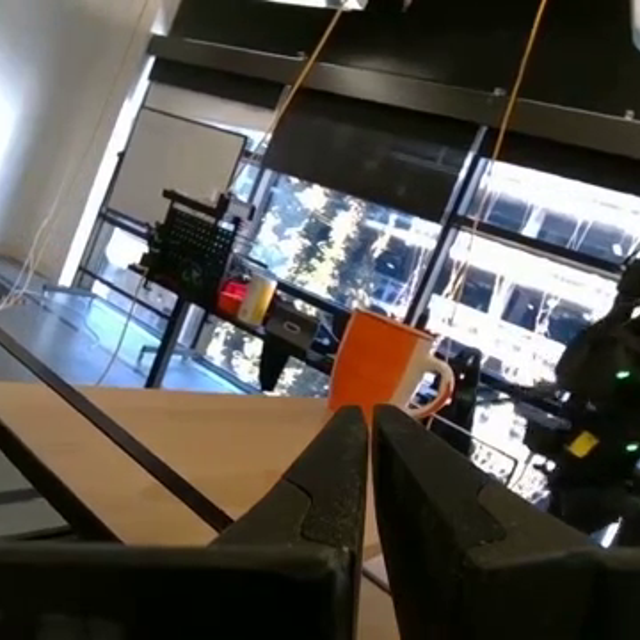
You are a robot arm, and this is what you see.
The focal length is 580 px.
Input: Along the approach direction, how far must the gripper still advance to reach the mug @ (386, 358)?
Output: I'd say 0.415 meters.
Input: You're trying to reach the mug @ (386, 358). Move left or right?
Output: Hmm, right.
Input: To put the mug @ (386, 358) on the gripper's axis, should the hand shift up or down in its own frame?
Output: Move the gripper down.
